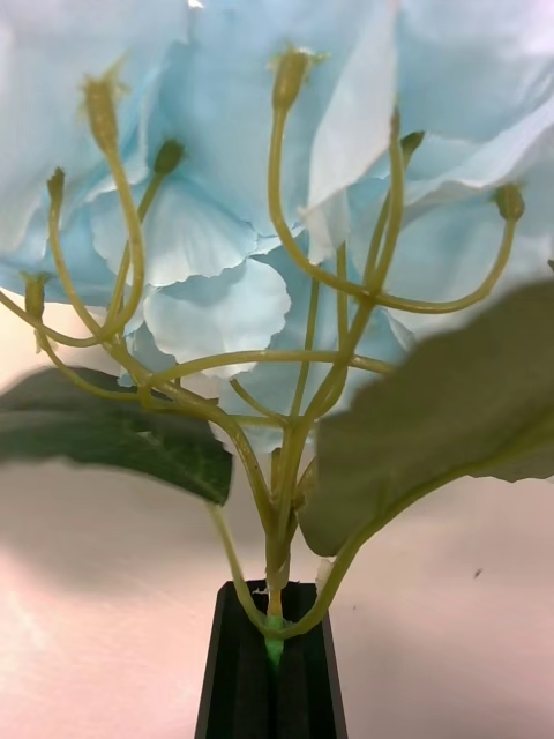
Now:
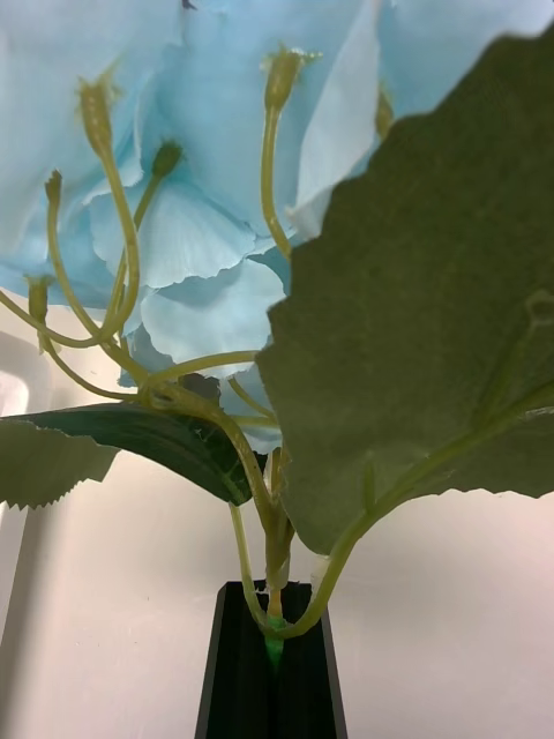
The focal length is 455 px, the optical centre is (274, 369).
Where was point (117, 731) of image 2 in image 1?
out of view
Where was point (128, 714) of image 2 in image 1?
out of view
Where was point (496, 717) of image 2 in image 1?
out of view
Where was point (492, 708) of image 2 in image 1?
out of view
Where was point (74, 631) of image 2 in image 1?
out of view
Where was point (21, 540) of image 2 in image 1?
out of view
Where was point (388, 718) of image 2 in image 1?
out of view
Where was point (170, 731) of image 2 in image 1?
out of view
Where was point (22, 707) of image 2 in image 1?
out of view
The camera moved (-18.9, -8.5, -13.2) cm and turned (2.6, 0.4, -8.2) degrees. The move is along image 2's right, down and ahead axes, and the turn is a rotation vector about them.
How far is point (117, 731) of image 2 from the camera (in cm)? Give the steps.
In image 1: out of view, so can't triangulate
Depth by eye ≈ 24.7 cm
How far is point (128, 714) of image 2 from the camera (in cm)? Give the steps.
In image 1: out of view, so can't triangulate
Depth by eye ≈ 24.9 cm
